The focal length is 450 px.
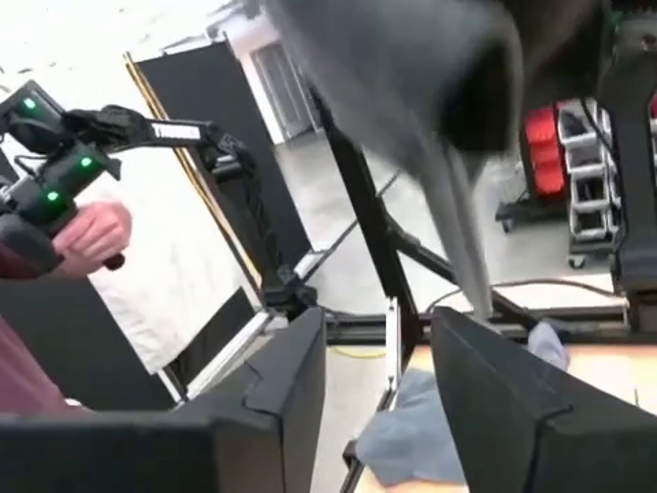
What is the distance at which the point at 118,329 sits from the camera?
2176 mm

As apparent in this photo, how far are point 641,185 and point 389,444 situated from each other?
0.448 metres

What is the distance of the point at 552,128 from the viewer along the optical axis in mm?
2470

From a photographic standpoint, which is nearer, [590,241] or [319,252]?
[590,241]

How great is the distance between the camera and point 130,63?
2.425 meters

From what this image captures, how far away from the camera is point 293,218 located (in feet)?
11.429

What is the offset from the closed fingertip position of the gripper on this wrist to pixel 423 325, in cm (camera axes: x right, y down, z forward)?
(16.7, 12.8, 71.3)

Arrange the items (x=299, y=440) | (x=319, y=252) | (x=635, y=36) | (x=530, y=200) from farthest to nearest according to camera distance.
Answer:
(x=319, y=252)
(x=530, y=200)
(x=635, y=36)
(x=299, y=440)

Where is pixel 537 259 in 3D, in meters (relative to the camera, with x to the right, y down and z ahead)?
(1.133, 0.071, 2.370)

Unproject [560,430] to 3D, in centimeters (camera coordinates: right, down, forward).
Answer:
(2.9, 2.3, 5.4)

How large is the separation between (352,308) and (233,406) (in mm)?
2687

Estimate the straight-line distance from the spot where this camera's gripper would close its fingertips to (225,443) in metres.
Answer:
0.073

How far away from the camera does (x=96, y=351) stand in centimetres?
208.2

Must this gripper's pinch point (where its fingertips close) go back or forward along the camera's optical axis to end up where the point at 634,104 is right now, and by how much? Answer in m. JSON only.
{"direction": "forward", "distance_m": 0.388}

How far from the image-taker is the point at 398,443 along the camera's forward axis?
558 mm

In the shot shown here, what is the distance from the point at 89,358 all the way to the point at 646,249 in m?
2.198

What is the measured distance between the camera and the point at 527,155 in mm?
2613

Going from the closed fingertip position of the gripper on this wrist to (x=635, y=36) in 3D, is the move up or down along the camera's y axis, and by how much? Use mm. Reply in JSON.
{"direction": "up", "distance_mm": 120}

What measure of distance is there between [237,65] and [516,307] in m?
2.917

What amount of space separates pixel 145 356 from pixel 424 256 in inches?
77.66

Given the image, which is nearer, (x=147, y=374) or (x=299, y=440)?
(x=299, y=440)

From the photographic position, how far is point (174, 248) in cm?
248.3

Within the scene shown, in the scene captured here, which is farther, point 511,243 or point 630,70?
point 511,243

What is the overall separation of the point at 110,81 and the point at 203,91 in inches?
23.19

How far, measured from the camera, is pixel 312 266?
3478 millimetres

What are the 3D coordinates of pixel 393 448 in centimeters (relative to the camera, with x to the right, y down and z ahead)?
(8.3, 25.8, 55.9)

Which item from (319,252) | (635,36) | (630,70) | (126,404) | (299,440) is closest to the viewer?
(299,440)
